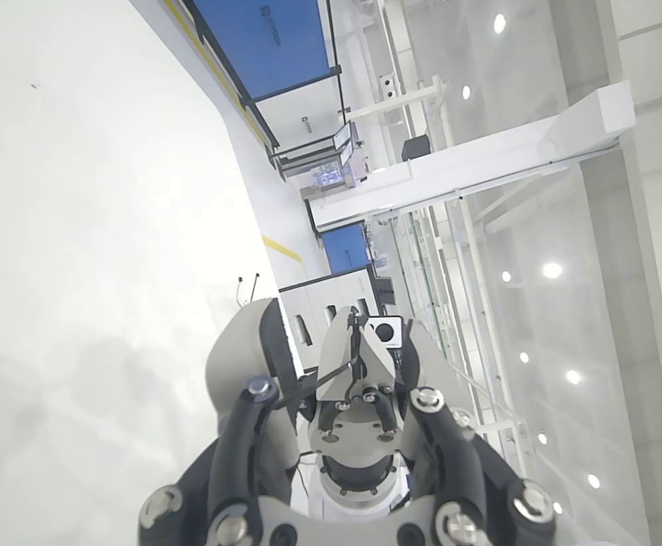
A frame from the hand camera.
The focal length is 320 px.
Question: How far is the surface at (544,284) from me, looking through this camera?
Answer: Roughly 3.580m.

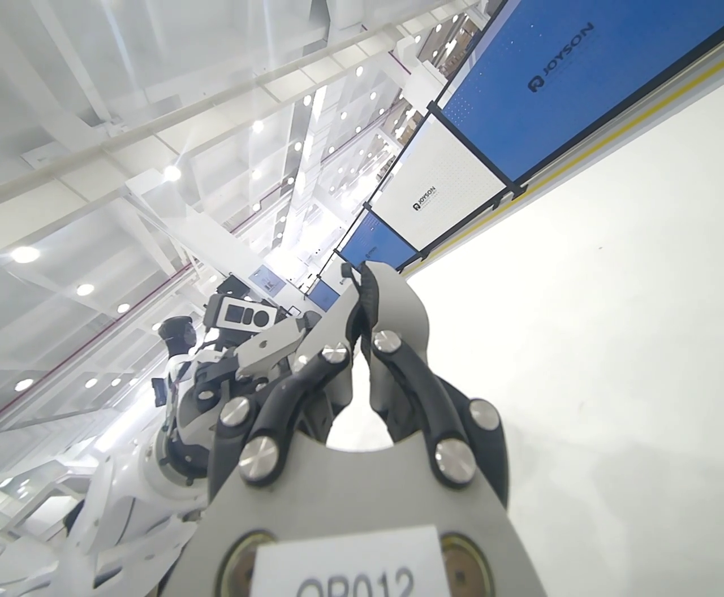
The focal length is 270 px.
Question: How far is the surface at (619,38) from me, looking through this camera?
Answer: Roughly 1.455m.

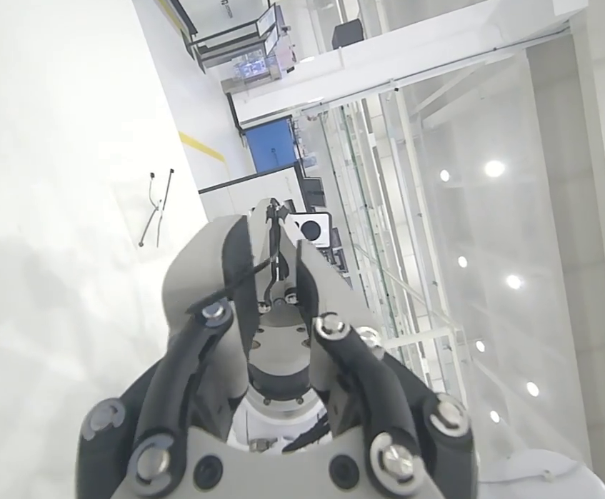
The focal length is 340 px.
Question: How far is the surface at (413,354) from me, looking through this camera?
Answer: Roughly 5.167m.

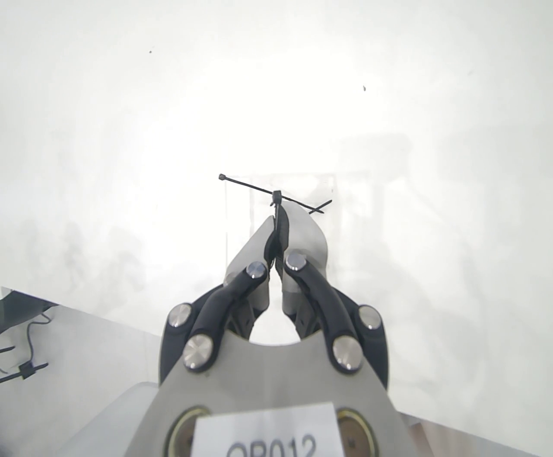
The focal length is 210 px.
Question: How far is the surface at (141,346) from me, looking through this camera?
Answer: Roughly 1.336m.

